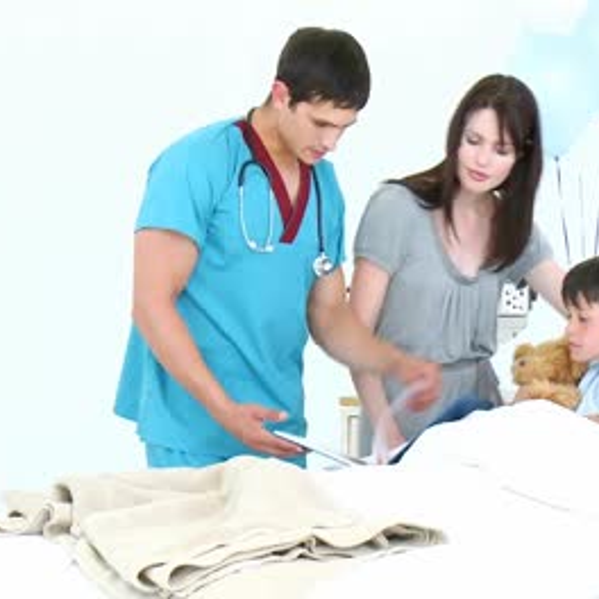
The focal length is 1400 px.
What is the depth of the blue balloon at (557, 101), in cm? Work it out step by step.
Opposite edges: (523, 33), (569, 147)
Real span ≈ 32.9 cm
Span in pixels = √((569 - 523)² + (147 - 33)²) = 123 px
Depth = focal length × real span / span in pixels = 1400 × 32.9 / 123 = 374.5 cm
